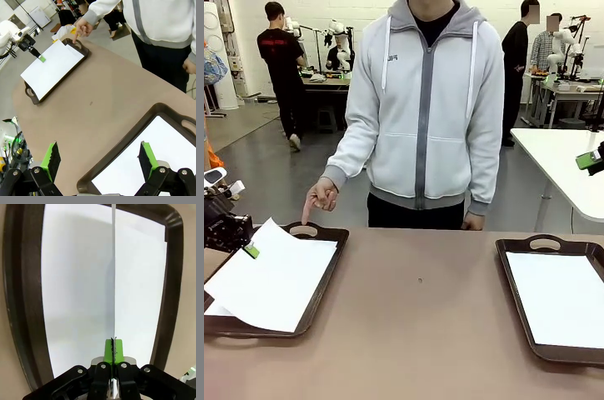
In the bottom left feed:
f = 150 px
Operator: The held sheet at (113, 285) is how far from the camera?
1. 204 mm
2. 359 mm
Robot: 1. 204 mm
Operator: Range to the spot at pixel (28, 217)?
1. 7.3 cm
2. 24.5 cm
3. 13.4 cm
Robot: 3. 13.4 cm
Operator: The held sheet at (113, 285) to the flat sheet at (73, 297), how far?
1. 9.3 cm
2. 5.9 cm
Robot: 2. 5.9 cm
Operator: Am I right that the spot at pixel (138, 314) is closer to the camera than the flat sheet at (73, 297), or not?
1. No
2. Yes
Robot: 1. No
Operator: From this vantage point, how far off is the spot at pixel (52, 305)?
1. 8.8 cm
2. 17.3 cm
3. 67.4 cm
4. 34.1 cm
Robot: 2. 17.3 cm
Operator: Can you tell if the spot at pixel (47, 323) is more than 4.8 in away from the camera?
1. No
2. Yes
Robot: 2. Yes
